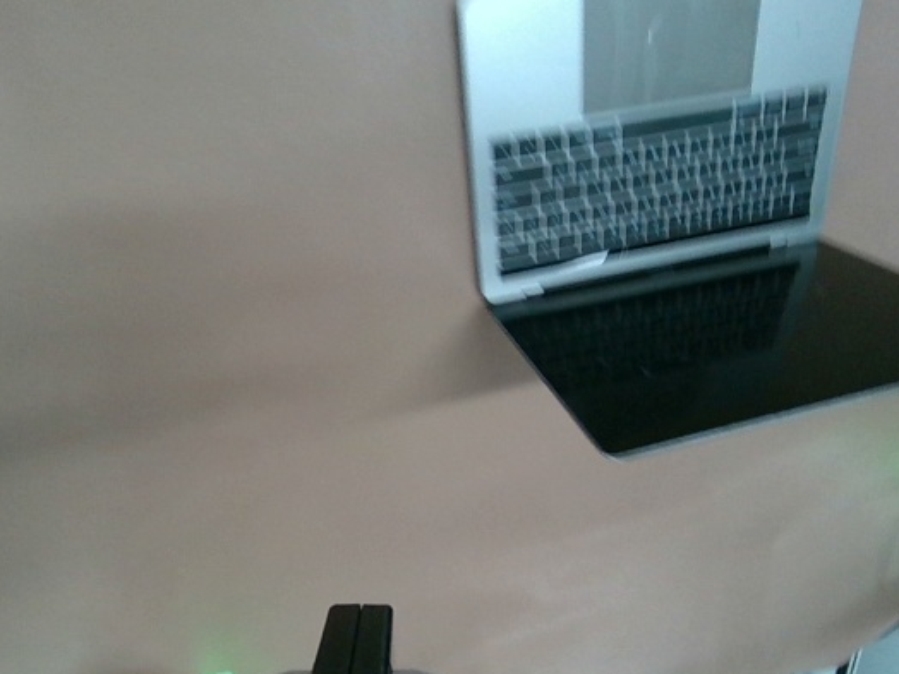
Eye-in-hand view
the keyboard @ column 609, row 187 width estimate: 9.5 cm.
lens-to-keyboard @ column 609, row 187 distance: 50.1 cm.
